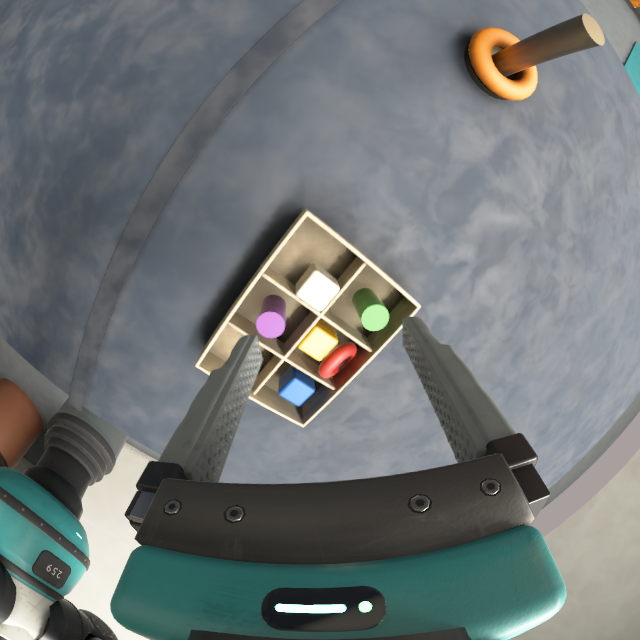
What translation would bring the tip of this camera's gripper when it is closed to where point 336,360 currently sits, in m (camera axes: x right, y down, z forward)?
(0.008, 0.022, 0.080)

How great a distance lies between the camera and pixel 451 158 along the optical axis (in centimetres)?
21.8

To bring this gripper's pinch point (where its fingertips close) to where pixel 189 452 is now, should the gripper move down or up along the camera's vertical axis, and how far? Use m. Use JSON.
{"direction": "down", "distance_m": 0.030}

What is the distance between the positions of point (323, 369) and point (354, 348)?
0.107ft

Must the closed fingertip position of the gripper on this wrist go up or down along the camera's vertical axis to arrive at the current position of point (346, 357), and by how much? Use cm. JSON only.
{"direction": "down", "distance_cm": 2.1}

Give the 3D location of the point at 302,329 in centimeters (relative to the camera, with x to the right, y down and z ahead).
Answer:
(-1.5, 0.8, 25.4)

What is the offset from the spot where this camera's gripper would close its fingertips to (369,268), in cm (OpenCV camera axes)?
(3.6, -5.5, 8.5)

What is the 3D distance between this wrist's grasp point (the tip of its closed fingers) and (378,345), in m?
0.099

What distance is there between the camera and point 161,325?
261mm

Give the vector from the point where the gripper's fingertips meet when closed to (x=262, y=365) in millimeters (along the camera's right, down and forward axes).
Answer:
(-61, 33, 116)

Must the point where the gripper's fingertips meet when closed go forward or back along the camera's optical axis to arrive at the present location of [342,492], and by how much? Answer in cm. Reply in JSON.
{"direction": "back", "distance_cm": 11.3}

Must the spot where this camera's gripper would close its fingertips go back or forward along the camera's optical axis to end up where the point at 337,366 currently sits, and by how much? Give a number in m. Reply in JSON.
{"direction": "forward", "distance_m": 0.108}

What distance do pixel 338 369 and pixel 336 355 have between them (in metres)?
0.033

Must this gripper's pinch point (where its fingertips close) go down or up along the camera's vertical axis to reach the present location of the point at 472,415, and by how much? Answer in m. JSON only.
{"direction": "down", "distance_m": 0.018}

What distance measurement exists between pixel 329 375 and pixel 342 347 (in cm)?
2.9

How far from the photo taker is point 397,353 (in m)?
0.293

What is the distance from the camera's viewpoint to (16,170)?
0.172 metres

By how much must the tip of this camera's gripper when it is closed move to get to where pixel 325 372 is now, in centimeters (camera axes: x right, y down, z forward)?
(-0.1, 3.4, 8.6)

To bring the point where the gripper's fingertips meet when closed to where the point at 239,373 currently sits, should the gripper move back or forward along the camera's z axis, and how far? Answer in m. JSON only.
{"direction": "back", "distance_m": 0.037}

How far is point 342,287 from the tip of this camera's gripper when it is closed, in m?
0.075
